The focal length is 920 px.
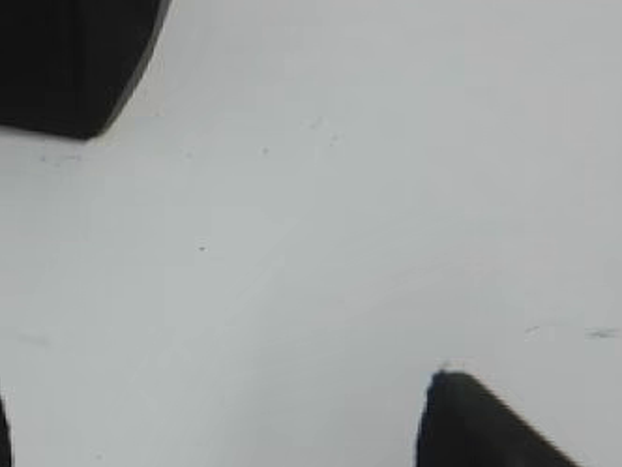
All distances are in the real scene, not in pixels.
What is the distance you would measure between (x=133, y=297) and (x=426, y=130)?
161mm

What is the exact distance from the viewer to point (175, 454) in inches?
13.58

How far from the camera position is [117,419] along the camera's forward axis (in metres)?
0.351

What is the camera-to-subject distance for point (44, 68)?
401mm

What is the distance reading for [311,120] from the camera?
0.442 meters

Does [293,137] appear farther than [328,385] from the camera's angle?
Yes

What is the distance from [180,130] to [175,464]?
16.3cm

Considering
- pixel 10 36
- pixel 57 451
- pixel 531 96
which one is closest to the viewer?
pixel 57 451

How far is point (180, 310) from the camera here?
14.95 inches

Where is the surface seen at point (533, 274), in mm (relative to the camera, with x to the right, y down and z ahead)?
(94, 18, 403)

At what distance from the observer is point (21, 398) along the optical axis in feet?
1.156

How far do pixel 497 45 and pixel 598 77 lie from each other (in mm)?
51

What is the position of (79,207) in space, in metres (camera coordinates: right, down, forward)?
(-0.103, -0.012, 0.404)

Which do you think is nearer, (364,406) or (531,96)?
(364,406)

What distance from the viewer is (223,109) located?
1.450 feet

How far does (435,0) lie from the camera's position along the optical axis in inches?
19.36

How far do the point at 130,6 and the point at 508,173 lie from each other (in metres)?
0.190

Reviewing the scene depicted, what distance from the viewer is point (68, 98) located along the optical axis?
1.346 ft

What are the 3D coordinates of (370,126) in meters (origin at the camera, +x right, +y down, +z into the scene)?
(0.028, -0.051, 0.442)

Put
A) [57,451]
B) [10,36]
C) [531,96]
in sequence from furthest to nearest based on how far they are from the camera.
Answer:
[531,96], [10,36], [57,451]

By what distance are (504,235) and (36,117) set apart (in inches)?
8.62

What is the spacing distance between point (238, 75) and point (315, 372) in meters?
0.163

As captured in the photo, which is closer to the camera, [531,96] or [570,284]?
[570,284]
